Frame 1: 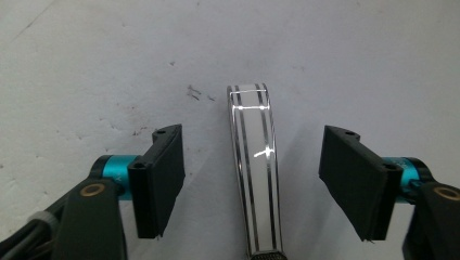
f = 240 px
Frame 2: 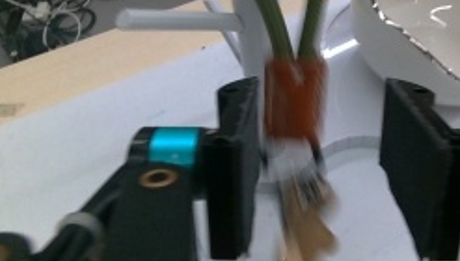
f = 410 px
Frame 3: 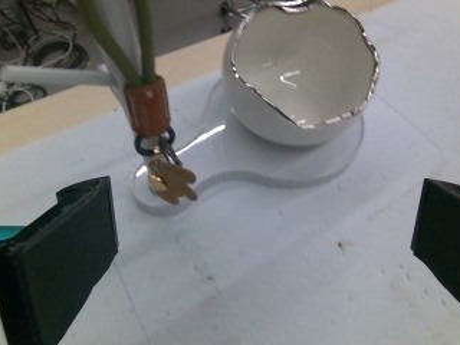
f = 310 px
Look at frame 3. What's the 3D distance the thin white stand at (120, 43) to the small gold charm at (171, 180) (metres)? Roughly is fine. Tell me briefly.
Just about 0.11 m.
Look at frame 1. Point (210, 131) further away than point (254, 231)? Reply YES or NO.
YES
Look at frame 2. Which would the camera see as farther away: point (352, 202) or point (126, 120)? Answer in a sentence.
That would be point (126, 120).
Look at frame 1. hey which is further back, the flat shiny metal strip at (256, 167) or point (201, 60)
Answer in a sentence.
That's point (201, 60).
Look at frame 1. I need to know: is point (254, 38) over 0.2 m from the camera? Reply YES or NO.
NO
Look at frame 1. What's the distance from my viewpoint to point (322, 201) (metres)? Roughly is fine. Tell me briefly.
0.11 m.
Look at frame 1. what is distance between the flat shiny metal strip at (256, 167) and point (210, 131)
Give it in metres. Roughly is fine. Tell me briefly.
Just about 0.03 m.
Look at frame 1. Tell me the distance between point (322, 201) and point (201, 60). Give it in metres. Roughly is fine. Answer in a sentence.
The distance is about 0.09 m.
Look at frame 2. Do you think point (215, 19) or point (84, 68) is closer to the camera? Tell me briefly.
Point (215, 19), by the look of it.
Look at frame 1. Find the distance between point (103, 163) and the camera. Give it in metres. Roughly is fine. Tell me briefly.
0.08 m.
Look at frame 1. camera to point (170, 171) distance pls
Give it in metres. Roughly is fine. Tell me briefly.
About 0.08 m.
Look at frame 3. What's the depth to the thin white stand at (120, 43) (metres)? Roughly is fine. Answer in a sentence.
It's roughly 0.15 m from the lens.
